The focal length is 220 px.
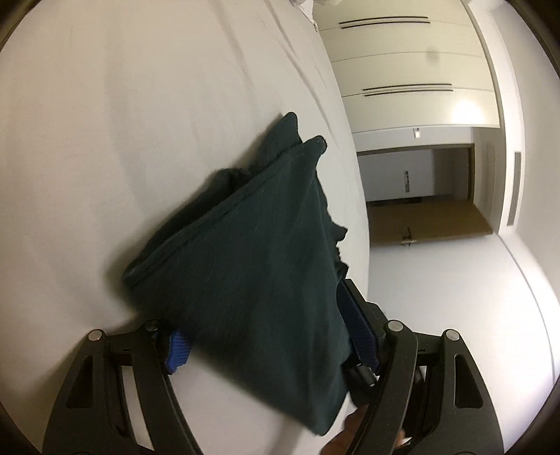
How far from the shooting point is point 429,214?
252.1 centimetres

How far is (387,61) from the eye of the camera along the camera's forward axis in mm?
1448

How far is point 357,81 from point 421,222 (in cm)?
195.3

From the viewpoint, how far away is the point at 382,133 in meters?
1.979

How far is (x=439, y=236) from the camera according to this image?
2.137 meters

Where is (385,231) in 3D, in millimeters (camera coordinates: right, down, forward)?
(1432, 19, 2598)

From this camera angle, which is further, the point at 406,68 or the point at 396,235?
the point at 396,235

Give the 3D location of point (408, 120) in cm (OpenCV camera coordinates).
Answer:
(135.1, -112.5, 171.9)

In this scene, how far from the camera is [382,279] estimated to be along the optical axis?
2.070m

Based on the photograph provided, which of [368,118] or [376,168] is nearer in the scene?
[368,118]

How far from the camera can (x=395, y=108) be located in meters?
1.711

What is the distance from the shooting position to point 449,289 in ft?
5.277

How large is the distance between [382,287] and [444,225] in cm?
133.2

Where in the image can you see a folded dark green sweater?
(265, 252)

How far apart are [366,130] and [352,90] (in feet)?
1.489

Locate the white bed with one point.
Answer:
(104, 122)

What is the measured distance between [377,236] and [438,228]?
87.5cm

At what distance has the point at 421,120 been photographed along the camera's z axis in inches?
65.09
